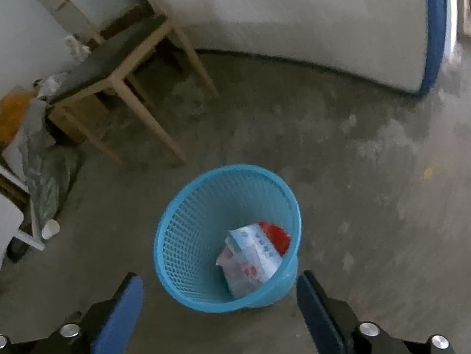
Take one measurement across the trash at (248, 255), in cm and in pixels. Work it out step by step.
True size ≈ 11.0 cm
Edges: (223, 274), (270, 241)
Size in pixels = √((270 - 223)² + (274 - 241)²) = 57 px
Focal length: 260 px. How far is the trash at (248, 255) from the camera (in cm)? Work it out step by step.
Distance = focal length × true size / size in pixels = 260 × 11.0 / 57 = 50.2 cm
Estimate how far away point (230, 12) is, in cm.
85.2
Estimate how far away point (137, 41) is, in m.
0.59
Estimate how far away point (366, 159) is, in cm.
59.3
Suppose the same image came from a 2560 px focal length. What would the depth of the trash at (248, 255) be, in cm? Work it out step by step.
Distance = focal length × true size / size in pixels = 2560 × 11.0 / 57 = 494.0 cm
